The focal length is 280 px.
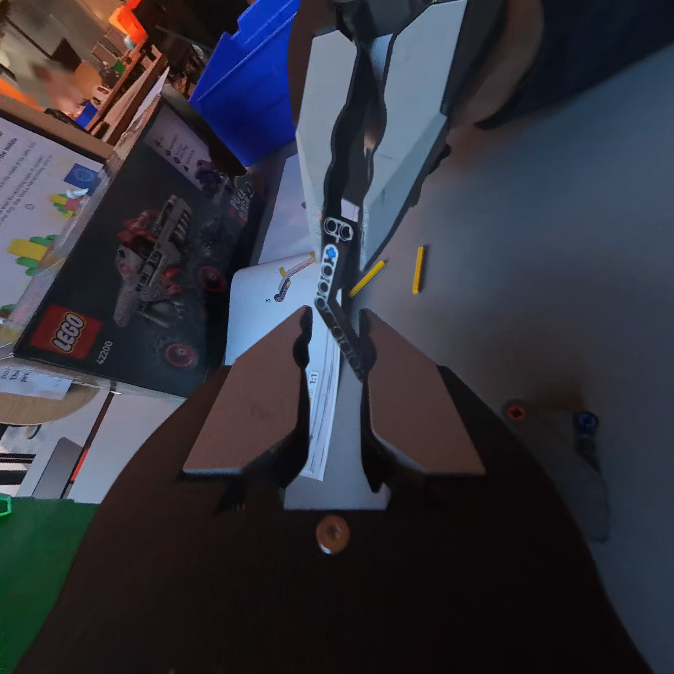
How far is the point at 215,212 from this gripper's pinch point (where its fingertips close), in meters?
0.234

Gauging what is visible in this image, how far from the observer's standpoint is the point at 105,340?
21.1 cm

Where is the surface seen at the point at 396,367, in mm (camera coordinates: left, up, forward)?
(-20, -10, 93)

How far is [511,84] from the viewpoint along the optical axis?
0.166 m

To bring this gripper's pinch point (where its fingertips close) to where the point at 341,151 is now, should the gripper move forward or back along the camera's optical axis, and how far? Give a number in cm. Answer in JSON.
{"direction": "back", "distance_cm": 2.3}

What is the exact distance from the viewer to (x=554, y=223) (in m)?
0.174

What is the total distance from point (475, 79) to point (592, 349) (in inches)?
6.00

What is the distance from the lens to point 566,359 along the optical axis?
0.145m

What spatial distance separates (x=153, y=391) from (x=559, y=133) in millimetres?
366

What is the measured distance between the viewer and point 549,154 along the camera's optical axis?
0.193 metres

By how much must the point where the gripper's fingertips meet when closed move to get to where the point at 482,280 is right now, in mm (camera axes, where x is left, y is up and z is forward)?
(-95, 22, 32)

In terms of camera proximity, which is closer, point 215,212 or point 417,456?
point 417,456

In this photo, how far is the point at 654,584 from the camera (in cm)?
10.5

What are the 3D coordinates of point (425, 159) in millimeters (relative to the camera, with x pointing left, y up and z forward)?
(-35, 70, 112)

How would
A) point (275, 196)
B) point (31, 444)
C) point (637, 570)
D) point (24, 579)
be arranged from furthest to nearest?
point (31, 444), point (275, 196), point (24, 579), point (637, 570)

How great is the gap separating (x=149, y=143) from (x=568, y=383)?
0.363 meters

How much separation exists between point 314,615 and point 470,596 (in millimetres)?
24

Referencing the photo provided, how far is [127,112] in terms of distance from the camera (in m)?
1.560

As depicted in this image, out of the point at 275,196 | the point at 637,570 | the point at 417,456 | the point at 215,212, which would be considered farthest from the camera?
the point at 275,196

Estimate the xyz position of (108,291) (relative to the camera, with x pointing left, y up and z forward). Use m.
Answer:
(0.174, 0.035, 0.215)

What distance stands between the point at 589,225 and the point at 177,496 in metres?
0.229

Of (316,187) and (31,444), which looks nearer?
(316,187)

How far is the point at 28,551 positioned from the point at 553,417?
30.9 centimetres

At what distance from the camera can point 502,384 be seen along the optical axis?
15.6cm

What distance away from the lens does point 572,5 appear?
165 mm

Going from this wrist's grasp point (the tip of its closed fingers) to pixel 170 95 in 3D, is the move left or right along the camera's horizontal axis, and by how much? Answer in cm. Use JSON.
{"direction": "left", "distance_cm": 19.4}

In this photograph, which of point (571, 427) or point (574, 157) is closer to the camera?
point (571, 427)
